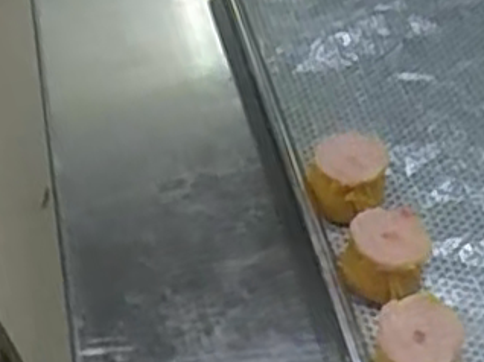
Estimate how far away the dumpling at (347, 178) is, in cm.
46.3
